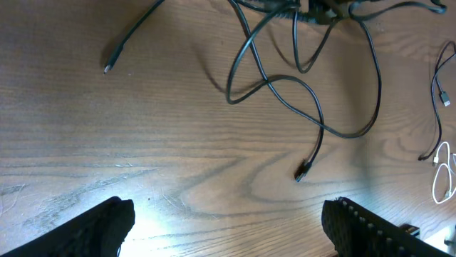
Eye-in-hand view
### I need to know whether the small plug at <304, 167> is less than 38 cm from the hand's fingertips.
Yes.

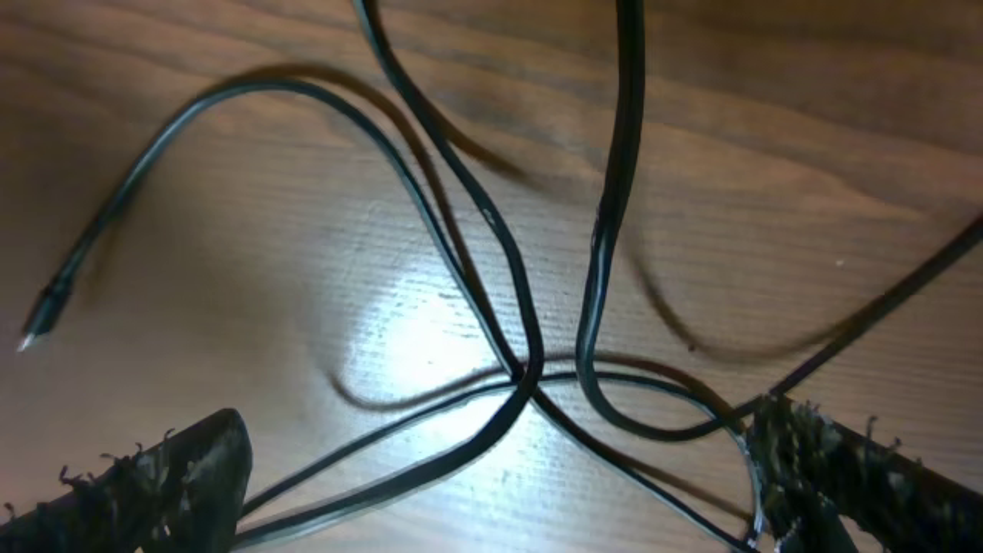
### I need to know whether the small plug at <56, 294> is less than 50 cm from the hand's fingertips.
Yes.

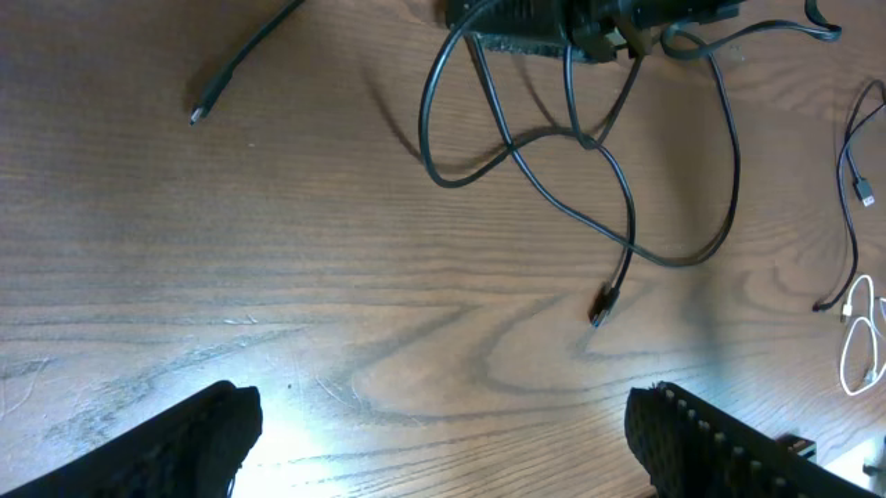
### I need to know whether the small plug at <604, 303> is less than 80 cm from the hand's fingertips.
Yes.

